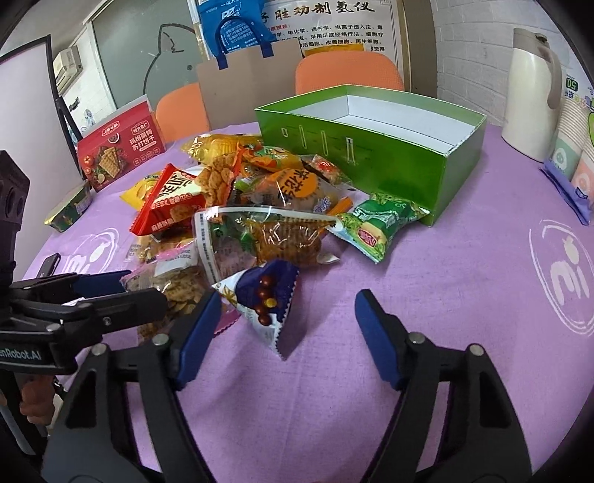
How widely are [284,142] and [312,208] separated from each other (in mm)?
152

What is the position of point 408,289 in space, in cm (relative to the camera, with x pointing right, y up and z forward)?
(8.3, -3.8, 13.7)

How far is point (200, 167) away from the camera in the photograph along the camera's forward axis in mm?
253

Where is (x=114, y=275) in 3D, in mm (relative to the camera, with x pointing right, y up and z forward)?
(-141, -34, 147)

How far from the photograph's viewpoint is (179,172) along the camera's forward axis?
0.197m

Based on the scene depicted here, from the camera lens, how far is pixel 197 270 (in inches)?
5.91

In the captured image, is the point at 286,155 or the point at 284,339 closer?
the point at 284,339

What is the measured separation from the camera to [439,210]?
0.166 metres

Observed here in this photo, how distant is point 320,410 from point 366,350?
0.044 metres

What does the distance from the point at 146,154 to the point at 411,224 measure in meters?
0.579

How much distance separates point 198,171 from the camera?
9.34 inches

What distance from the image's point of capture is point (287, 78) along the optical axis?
0.690 meters

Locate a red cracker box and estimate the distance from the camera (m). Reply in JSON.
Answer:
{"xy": [118, 148], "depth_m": 0.424}

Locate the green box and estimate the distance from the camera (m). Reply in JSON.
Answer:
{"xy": [390, 163], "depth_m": 0.171}

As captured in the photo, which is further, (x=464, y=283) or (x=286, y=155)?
(x=286, y=155)

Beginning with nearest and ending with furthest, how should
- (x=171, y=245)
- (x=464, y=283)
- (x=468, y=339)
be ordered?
(x=468, y=339)
(x=464, y=283)
(x=171, y=245)

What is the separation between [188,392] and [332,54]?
2.737 ft

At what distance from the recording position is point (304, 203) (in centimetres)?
17.9

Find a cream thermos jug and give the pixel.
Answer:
[531,93]

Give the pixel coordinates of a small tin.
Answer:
(68, 211)

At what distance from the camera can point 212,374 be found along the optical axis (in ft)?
0.393
